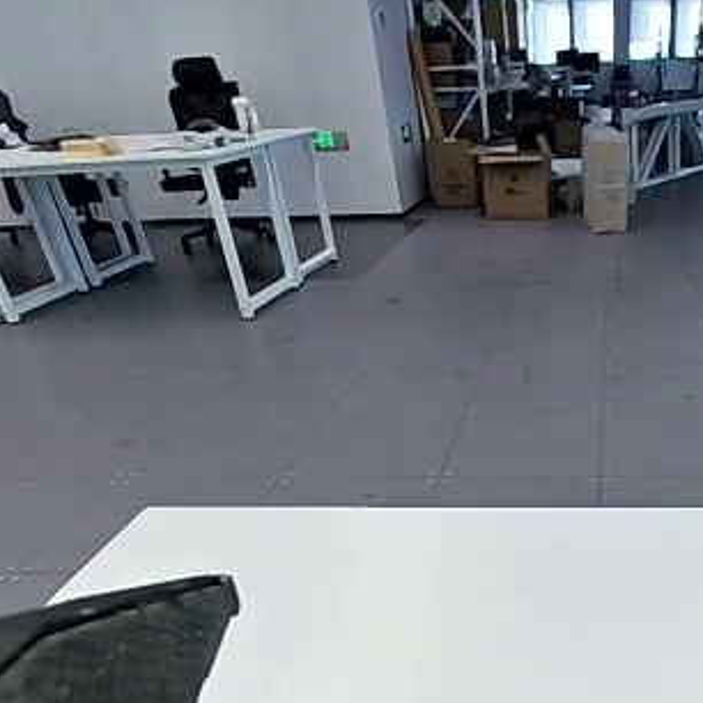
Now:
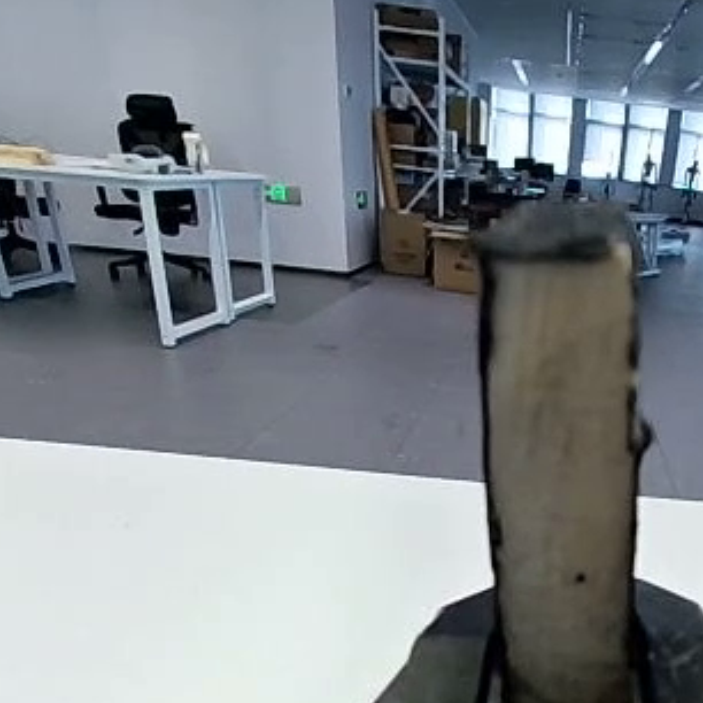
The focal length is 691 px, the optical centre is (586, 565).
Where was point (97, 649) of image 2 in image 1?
[296, 689]
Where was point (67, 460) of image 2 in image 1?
[234, 523]
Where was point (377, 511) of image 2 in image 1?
[471, 545]
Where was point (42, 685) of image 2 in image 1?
out of view
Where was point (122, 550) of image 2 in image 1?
[293, 602]
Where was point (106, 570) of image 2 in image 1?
[286, 622]
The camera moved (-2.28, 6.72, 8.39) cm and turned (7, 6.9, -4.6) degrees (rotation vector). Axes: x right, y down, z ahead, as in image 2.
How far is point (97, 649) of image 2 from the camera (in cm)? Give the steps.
Same point in image 1: (296, 689)
Lens distortion: small
Corrected for the turn = (296, 689) rotated by (-7, -6.9, 4.6) degrees = (168, 760)
Parallax in y = 760 - 649 = 111 px
Pixels from centre = 760 - 565 = 195 px
Depth = (focal length * move down - pixels from centre * move ahead) / parallax = (691 * 6.72 - 195 * 8.39) / 111 = (4643.52 - 1636.05) / 111 = 3007.47 / 111 = 27.1 cm
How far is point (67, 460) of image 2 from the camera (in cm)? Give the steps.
Same point in image 1: (234, 523)
Lens distortion: small
Corrected for the turn = (234, 523) rotated by (-7, -6.9, 4.6) degrees = (124, 574)
Parallax in y = 574 - 460 = 114 px
Pixels from centre = 574 - 565 = 9 px
Depth = (focal length * move down - pixels from centre * move ahead) / parallax = (691 * 6.72 - 9 * 8.39) / 114 = (4643.52 - 75.51) / 114 = 4568.01 / 114 = 40.1 cm
